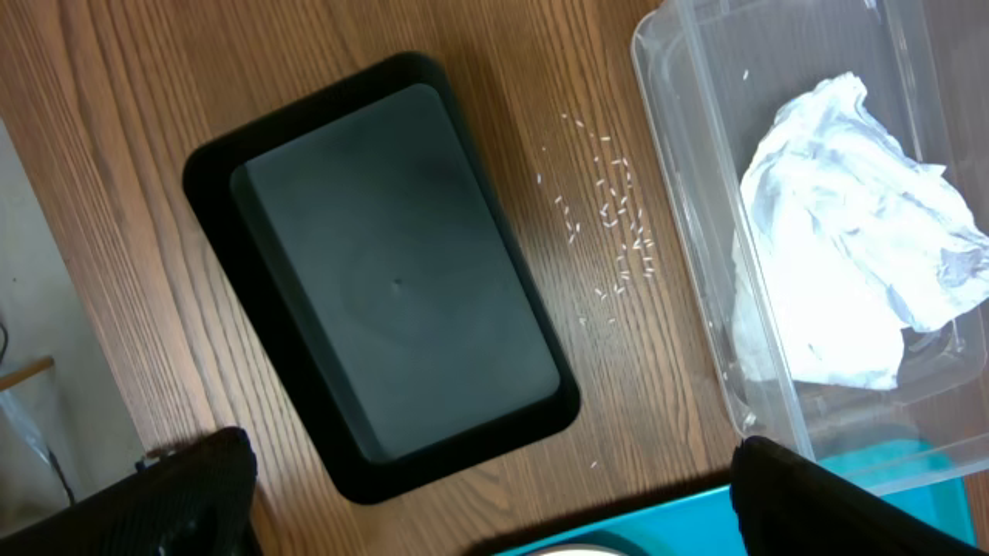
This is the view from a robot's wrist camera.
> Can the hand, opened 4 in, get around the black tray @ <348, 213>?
No.
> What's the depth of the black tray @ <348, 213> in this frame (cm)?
36.4
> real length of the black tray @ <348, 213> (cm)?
28.7
